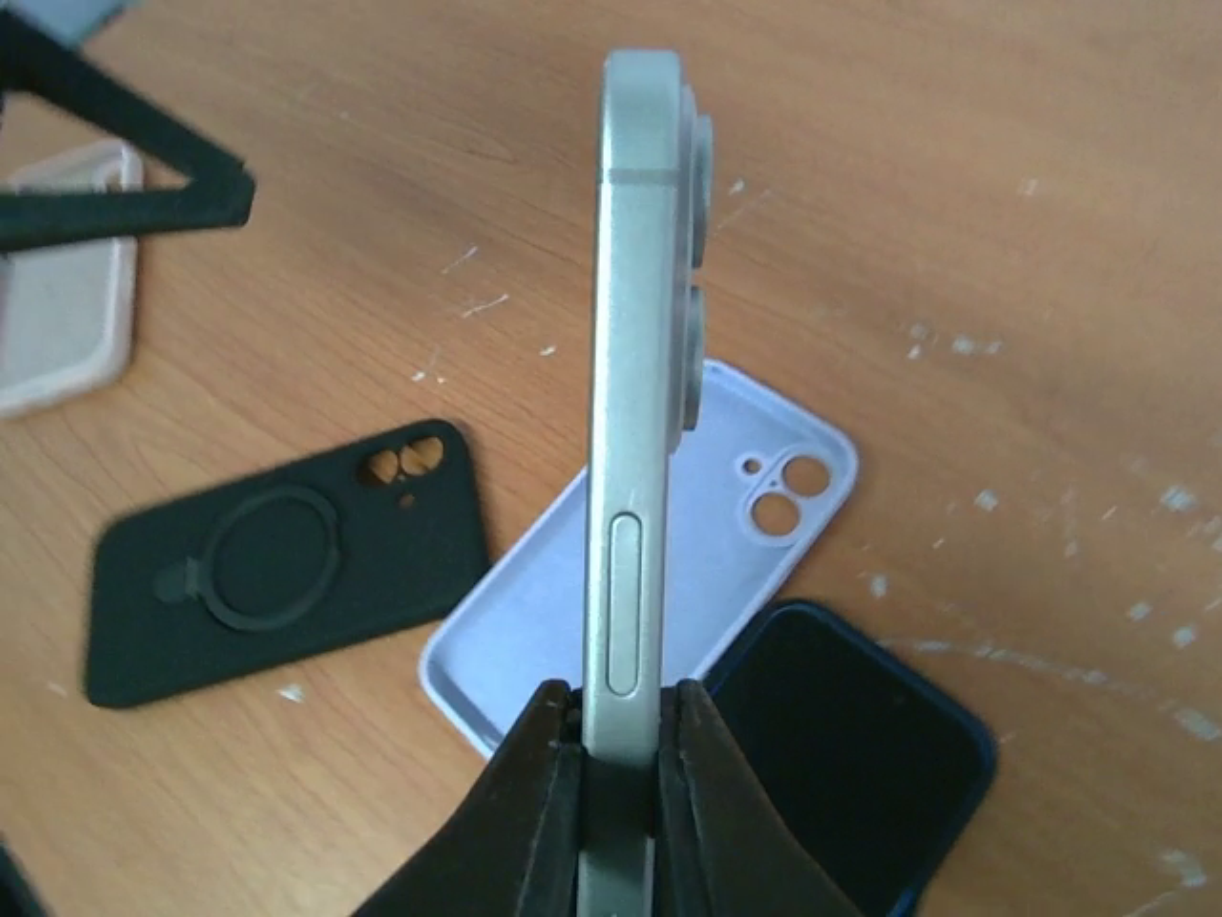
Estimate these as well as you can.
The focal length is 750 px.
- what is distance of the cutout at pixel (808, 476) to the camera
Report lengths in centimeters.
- Approximately 26cm.
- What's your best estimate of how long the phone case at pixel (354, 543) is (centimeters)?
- Approximately 15cm.
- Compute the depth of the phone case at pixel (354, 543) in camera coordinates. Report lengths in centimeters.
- Approximately 26cm.
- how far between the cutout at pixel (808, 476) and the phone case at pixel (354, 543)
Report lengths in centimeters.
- Approximately 16cm.
